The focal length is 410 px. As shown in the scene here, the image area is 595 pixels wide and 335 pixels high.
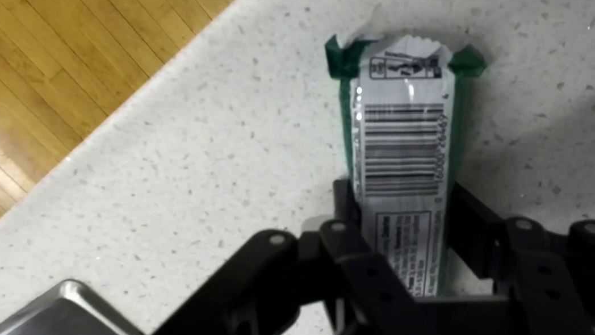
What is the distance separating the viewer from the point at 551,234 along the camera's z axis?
0.401 ft

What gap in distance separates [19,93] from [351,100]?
132.7 centimetres

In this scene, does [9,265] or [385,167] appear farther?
[9,265]

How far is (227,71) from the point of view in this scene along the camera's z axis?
161mm

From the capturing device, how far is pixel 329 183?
17.2 cm

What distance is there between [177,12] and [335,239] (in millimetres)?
1034

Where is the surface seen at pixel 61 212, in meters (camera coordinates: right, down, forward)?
(-0.111, 0.021, 0.203)

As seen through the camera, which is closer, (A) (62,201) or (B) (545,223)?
(B) (545,223)

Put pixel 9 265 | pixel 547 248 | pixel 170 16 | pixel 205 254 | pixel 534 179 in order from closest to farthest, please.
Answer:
pixel 547 248 → pixel 534 179 → pixel 205 254 → pixel 9 265 → pixel 170 16

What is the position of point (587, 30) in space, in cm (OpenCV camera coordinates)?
(9.7, -4.6, 13.3)

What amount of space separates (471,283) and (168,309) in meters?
0.15

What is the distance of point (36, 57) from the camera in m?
1.14

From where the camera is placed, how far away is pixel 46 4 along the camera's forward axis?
1.08 meters

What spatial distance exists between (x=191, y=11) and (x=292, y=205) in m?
0.96

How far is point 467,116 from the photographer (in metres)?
0.15

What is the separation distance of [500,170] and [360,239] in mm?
76

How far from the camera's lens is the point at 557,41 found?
13.6 cm

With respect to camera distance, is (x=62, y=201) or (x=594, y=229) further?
(x=62, y=201)

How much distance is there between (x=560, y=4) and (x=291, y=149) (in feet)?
0.35

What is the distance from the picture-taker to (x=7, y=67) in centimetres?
116.3

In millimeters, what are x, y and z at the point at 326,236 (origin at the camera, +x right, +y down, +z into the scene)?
(9, 20, 122)

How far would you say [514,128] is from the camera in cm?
15.0

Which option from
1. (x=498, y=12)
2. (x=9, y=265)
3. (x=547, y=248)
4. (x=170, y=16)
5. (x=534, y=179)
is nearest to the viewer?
(x=547, y=248)
